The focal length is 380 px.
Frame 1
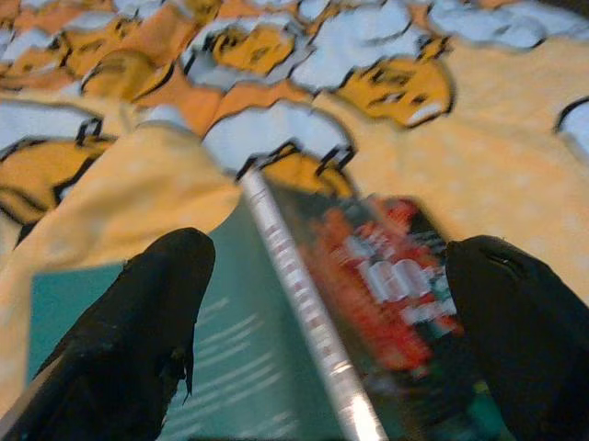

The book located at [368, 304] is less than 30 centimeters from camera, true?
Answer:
yes
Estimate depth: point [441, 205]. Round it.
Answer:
27 centimeters
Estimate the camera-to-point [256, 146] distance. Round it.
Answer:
33 centimeters
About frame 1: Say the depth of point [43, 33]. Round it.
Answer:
56 centimeters
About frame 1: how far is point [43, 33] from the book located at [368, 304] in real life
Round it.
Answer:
65 centimeters
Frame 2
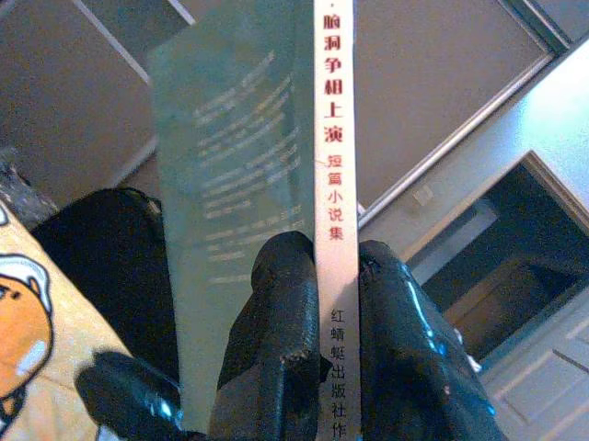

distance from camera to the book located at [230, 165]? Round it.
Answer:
17 centimeters
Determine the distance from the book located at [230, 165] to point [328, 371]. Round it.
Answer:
11 centimeters
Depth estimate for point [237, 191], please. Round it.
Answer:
16 centimeters
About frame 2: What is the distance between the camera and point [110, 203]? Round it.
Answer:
91 centimeters
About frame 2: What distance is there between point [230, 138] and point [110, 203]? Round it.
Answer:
86 centimeters
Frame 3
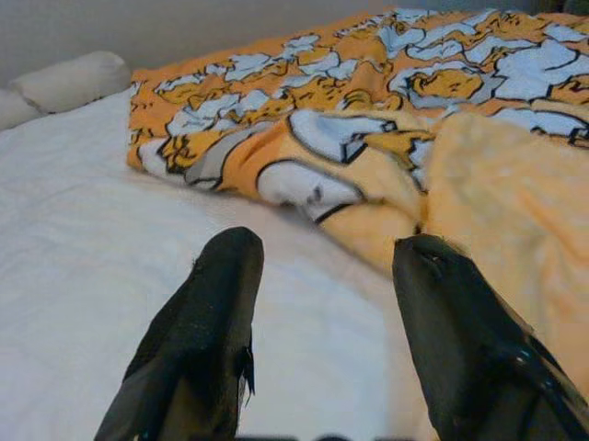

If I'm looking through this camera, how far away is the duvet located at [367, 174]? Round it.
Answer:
34 centimeters
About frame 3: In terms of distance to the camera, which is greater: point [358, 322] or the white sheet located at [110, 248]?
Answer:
the white sheet located at [110, 248]
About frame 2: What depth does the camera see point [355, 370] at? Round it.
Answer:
8 centimeters
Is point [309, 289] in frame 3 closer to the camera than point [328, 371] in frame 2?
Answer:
no
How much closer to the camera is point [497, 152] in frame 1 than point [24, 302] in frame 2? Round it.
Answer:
13 centimeters
